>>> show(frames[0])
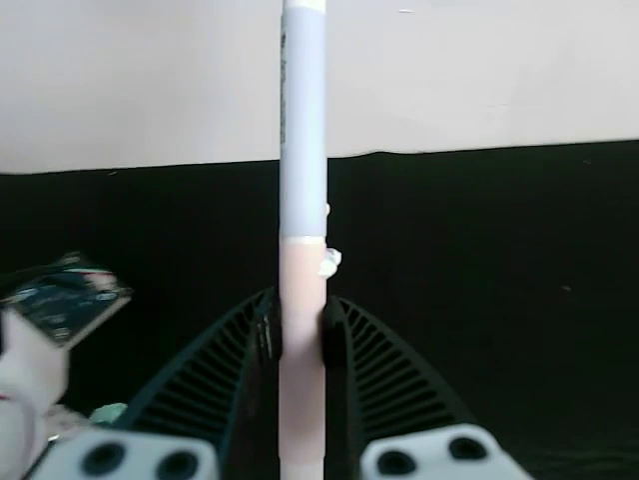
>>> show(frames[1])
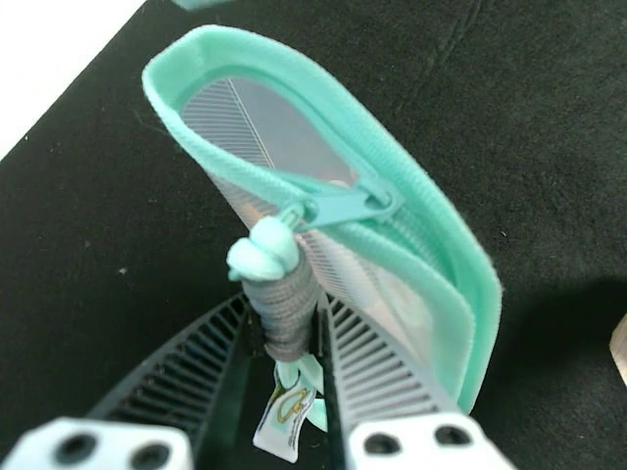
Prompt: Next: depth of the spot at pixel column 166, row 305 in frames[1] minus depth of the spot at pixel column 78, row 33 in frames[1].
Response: -69 millimeters, approximately.

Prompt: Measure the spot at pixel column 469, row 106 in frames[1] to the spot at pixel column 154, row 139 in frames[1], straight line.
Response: approx 237 millimeters

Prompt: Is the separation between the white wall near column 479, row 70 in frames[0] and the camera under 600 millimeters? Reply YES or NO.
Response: YES.

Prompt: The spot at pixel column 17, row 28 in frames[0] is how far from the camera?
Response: About 368 millimeters.

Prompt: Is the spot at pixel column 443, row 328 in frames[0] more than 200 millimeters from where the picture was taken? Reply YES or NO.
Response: YES.

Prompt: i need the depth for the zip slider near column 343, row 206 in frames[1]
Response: Looks like 120 millimeters.

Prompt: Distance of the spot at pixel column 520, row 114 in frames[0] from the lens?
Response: Looks like 468 millimeters.

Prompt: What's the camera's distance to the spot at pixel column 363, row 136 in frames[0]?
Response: Roughly 482 millimeters from the viewpoint.

